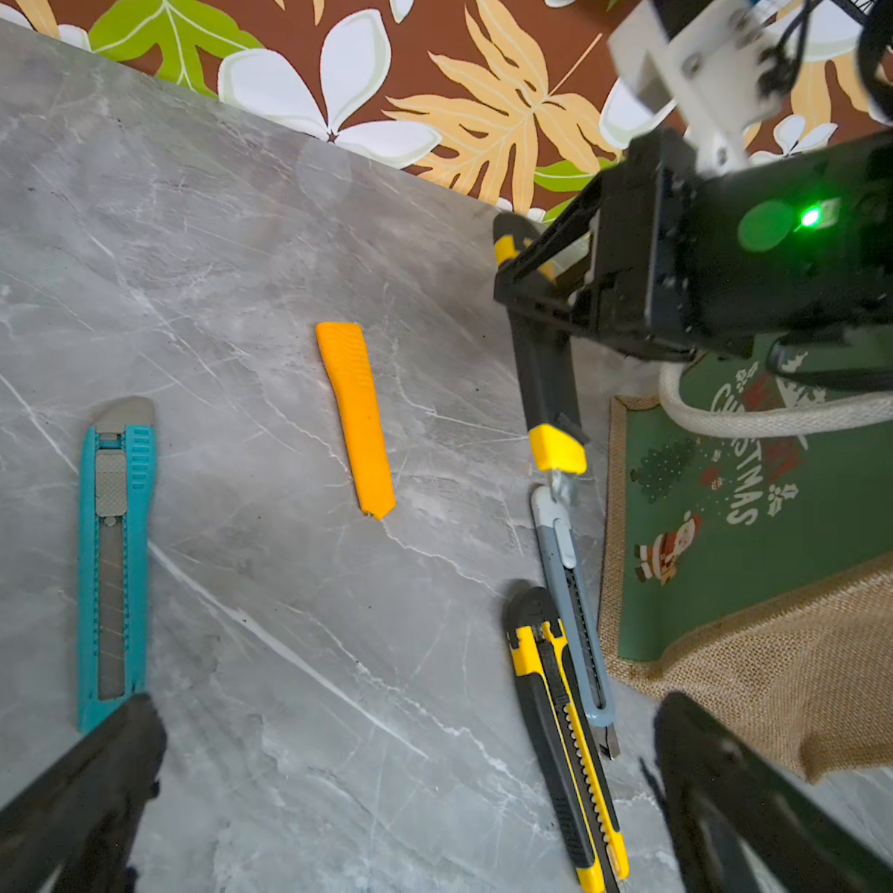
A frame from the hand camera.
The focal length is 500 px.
**If the camera swivels sideways, in which direction, left or right, does the teal cutter get centred before it is lost?**
Left

**Where should a robot be, right or left of the teal cutter, to pull it away from the side edge of the picture it's nearest?**
Right

